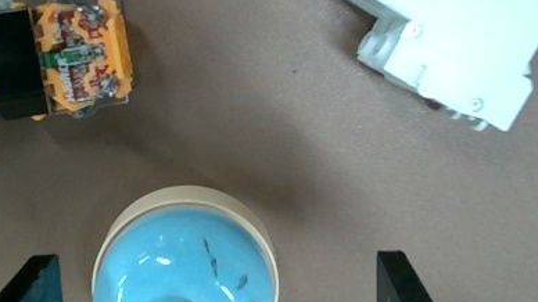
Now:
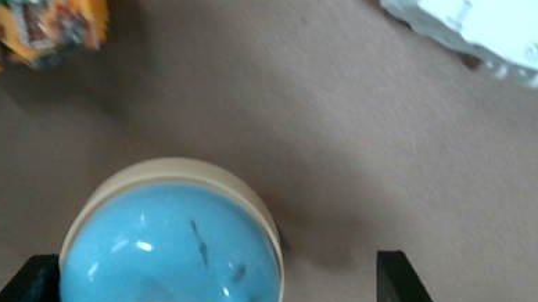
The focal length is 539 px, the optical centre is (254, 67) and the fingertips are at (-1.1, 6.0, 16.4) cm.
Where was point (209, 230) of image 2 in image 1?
[218, 246]
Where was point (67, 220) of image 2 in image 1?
[99, 239]
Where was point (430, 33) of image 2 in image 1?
[398, 83]
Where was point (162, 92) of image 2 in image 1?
[178, 130]
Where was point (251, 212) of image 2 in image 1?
[251, 231]
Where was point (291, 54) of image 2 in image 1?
[285, 99]
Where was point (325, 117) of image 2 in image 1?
[312, 149]
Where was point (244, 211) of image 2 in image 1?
[246, 230]
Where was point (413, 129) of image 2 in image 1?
[386, 160]
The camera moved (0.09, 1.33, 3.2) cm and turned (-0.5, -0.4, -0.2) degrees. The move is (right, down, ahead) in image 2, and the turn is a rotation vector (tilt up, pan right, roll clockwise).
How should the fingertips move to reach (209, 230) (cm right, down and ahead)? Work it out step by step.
In image 1: (218, 246)
Lens distortion: small
With the camera's turn undone = (218, 246) rotated by (0.5, 0.4, 0.2) degrees = (221, 241)
Shift in x = 221 - 209 = 12 px
Pixels from centre = 221 - 254 = -33 px
Depth = (focal length * move right - pixels from centre * move ahead) / shift = (539 * 0.09 - (-33) * 3.2) / 12 = (48.51 - (-105.6)) / 12 = 154.11 / 12 = 12.8 cm
Right of the camera = (x - centre x) * depth / focal length = (209 - 254) * 12.8 / 539 = -1.1 cm
Down from the camera = (y - centre y) * depth / focal length = (230 - 67) * 12.8 / 539 = 3.9 cm
Offset = (right, down, depth) - fingertips = (-1.1, 3.9, 12.8) - (-1.1, 6.0, 16.4) = (0.0, -2.1, -3.6) cm
Would closing now pinch that exact spot? no
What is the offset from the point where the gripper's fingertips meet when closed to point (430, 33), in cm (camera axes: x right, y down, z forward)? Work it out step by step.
In image 1: (398, 83)
Lens distortion: small
With the camera's turn undone = (398, 83) rotated by (0.5, 0.4, 0.2) degrees = (402, 79)
Shift in y = 79 - 33 = 46 px
Pixels from centre = 79 - 67 = 12 px
Depth = (focal length * move down - pixels from centre * move ahead) / shift = (539 * 1.33 - 12 * 3.2) / 46 = (716.87 - 38.4) / 46 = 678.47 / 46 = 14.7 cm
Right of the camera = (x - centre x) * depth / focal length = (430 - 254) * 14.7 / 539 = 4.8 cm
Down from the camera = (y - centre y) * depth / focal length = (33 - 67) * 14.7 / 539 = -0.9 cm
Offset = (right, down, depth) - fingertips = (4.8, -0.9, 14.7) - (-1.1, 6.0, 16.4) = (5.9, -6.9, -1.7) cm
Would closing now pinch that exact spot? no
